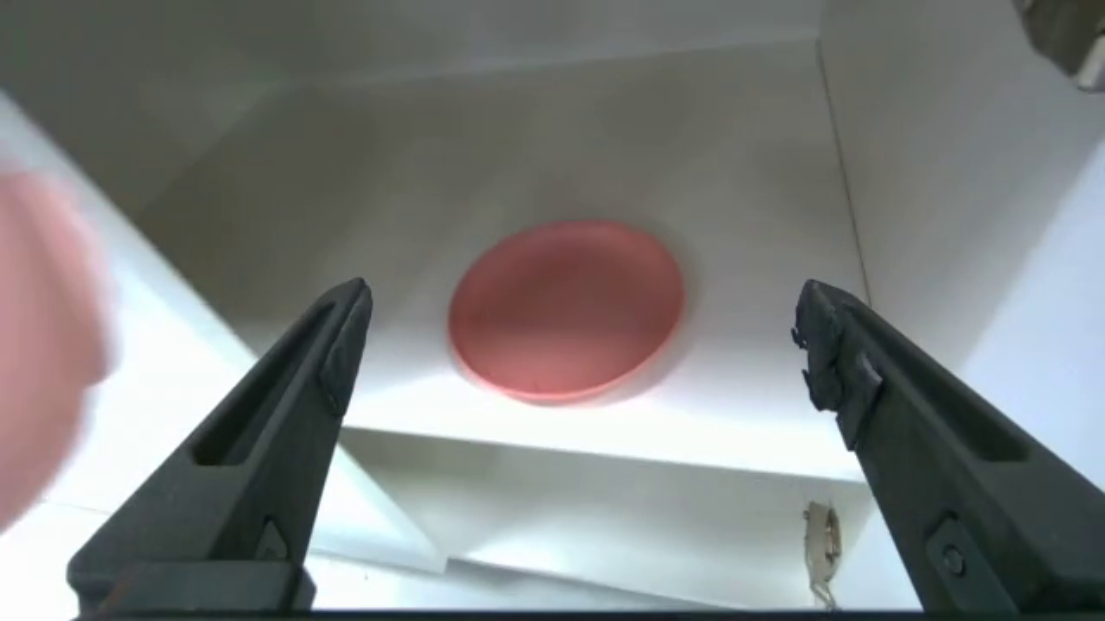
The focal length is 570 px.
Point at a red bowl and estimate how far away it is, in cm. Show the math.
Pixel: (565, 307)
Opposite edges: (453, 343), (681, 278)
Size in the image = sqrt((681 - 453)^2 + (343 - 278)^2) = 237 px
True size: about 16.6 cm
Depth = focal length * true size / size in the image = 570 * 16.6 / 237 = 39.9 cm
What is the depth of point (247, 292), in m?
0.511
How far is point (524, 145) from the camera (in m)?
0.554
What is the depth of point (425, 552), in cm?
58.9
